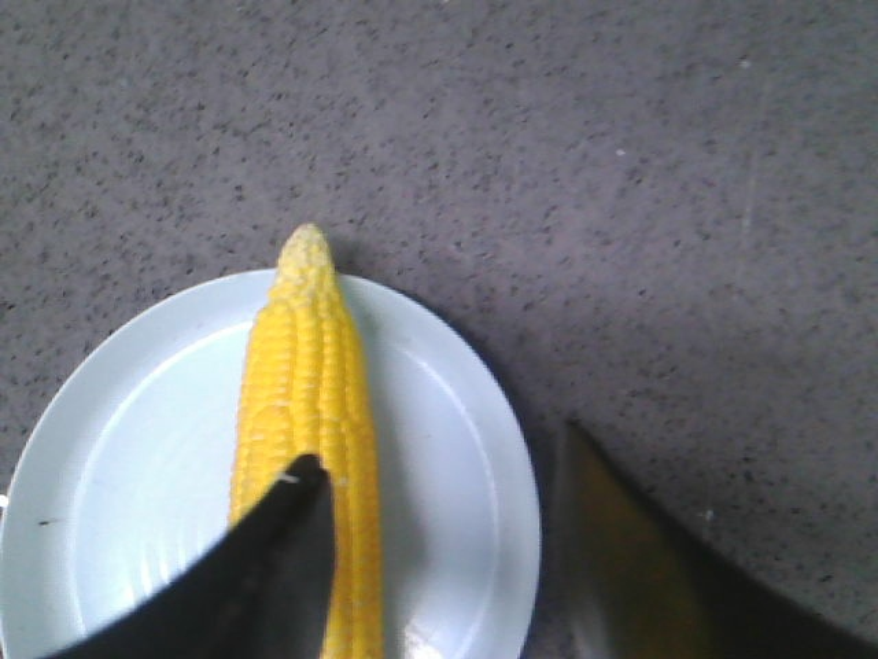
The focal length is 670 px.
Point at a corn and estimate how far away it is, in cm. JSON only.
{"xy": [306, 387], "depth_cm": 21.2}
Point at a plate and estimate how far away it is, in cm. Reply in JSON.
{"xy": [120, 488], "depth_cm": 25.0}
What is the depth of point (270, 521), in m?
0.089
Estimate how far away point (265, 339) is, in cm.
22.2
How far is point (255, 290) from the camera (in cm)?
25.6
